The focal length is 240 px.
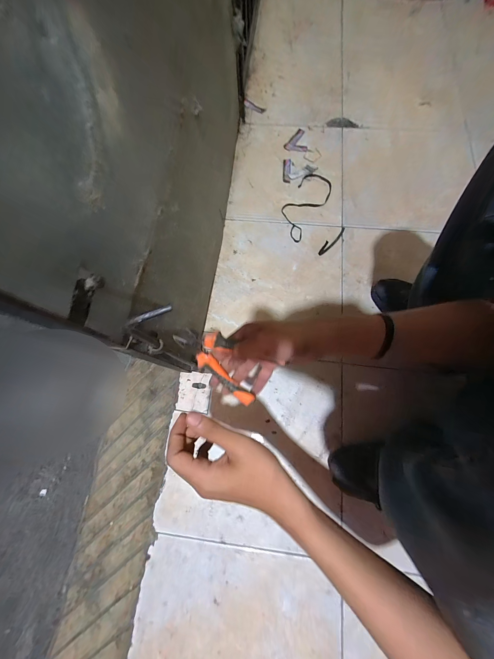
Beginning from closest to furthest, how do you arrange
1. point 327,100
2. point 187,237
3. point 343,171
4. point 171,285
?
1. point 171,285
2. point 187,237
3. point 343,171
4. point 327,100

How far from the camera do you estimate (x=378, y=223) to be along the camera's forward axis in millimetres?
688

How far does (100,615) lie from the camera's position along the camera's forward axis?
0.497m

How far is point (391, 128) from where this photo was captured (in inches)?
31.82

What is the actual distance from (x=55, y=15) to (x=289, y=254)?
0.588 meters

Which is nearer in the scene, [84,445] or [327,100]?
[84,445]

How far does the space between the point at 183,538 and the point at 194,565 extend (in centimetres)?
5.1

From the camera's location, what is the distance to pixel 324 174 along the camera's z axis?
0.743m

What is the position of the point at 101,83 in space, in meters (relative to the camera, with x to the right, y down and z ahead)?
(-0.112, -0.188, 0.182)

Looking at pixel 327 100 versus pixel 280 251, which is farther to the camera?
pixel 327 100

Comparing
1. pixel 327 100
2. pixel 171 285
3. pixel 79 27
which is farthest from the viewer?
pixel 327 100

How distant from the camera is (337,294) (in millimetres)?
634

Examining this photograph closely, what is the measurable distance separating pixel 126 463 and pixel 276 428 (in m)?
0.377

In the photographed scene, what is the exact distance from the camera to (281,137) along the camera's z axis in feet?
2.652

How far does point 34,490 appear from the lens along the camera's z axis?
0.610 metres

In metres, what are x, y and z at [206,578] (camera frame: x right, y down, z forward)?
(-0.081, 0.501, 0.478)

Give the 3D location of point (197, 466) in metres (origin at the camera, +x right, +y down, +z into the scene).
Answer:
(-0.051, 0.141, 0.245)

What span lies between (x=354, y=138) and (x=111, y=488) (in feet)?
4.143

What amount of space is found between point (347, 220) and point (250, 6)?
2.533 feet

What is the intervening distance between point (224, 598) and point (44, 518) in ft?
1.576

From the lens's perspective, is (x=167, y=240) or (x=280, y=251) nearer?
(x=167, y=240)

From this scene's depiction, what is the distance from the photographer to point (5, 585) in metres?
0.560

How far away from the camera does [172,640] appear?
453 millimetres
